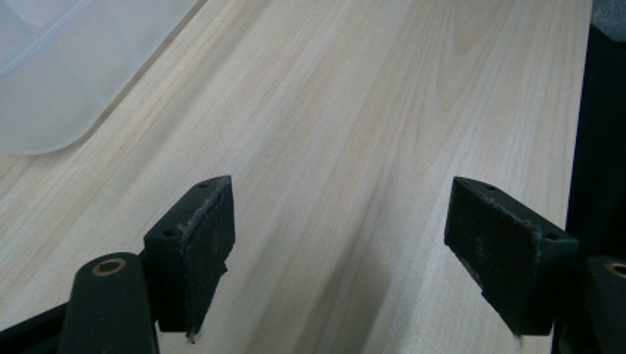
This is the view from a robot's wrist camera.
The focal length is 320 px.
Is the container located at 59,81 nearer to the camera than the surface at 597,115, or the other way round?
the container located at 59,81
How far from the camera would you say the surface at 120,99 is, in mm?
Roughly 147 millimetres.
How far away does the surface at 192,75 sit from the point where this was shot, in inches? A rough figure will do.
About 6 inches from the camera.
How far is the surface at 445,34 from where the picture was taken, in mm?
About 183 millimetres from the camera.
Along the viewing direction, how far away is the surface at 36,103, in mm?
The surface at 36,103 sits about 105 millimetres away.
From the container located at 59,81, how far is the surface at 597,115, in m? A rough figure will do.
~0.33 metres
